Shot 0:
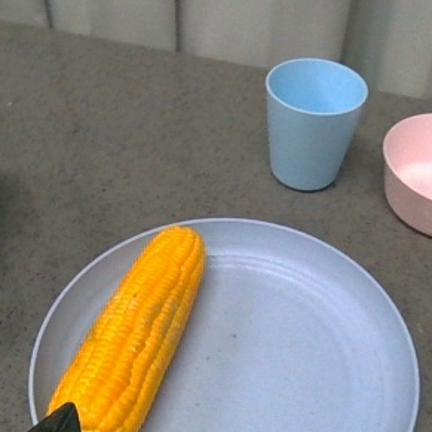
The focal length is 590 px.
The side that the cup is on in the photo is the right.
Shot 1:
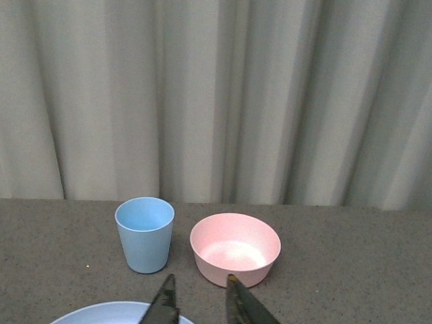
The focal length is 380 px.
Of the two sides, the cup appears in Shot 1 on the left.
